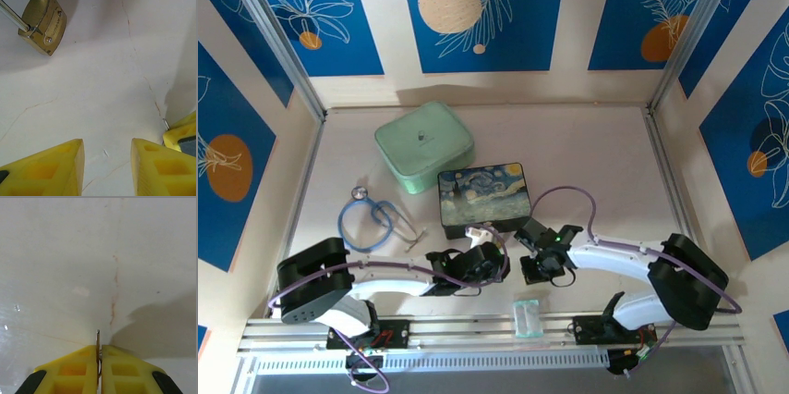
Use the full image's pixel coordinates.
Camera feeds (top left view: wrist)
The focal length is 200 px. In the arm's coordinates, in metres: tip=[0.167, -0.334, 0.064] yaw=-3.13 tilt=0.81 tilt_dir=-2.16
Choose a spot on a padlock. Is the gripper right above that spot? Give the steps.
Padlock: pixel (44, 23)
Spot straight below the gripper: (74, 137)
Error right in the image ≈ -0.028 m
Error up in the image ≈ 0.063 m
Image right, in the arm's axes = (cos(yaw), sin(yaw)) = (cos(-3.13), sin(-3.13)) = (-1.000, -0.012)
Image up, in the arm's axes = (-sin(yaw), cos(yaw)) = (0.012, -1.000)
Move = error right * image right + error up * image up = -0.028 * (-1.000, -0.012) + 0.063 * (0.012, -1.000) = (0.029, -0.063) m
Target = tip + move = (0.167, -0.334) + (0.029, -0.063) = (0.196, -0.397) m
Length of the move = sqrt(0.029^2 + (-0.063)^2) = 0.069 m
Lined up (within 0.02 m)? 0.069 >= 0.02, so no
